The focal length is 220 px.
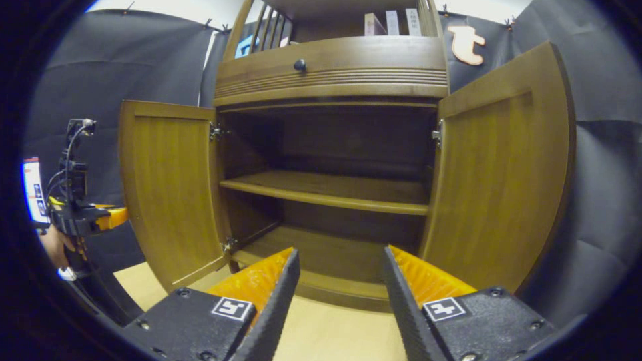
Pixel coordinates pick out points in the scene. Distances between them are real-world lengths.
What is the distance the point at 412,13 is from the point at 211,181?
87.7cm

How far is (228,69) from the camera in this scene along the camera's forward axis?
0.444m

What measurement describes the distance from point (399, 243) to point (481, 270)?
2.001 feet

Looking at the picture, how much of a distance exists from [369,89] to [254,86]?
255 millimetres

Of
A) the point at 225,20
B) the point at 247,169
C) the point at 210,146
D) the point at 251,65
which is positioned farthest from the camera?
the point at 225,20

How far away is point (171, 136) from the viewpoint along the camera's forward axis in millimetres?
392

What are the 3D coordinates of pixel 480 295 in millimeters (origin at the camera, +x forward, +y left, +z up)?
(63, -70, -62)

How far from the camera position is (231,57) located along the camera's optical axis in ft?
1.566

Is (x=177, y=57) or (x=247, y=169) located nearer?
(x=247, y=169)

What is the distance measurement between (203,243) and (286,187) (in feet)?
1.005

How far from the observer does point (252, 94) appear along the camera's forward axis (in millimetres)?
424

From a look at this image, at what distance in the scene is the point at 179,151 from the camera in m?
0.421

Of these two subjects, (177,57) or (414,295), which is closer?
(414,295)

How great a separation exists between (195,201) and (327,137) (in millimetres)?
464

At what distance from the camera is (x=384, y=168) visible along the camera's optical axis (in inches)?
25.69

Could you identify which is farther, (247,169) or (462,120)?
(247,169)

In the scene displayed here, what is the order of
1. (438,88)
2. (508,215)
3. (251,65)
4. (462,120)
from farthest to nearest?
(251,65), (438,88), (462,120), (508,215)

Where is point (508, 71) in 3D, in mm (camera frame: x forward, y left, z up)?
(96, -145, 95)

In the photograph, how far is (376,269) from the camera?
575 millimetres

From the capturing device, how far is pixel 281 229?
0.817 meters

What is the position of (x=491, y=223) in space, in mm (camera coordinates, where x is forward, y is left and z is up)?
(143, -150, -48)

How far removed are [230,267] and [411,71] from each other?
79.6cm

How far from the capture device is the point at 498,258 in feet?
0.392
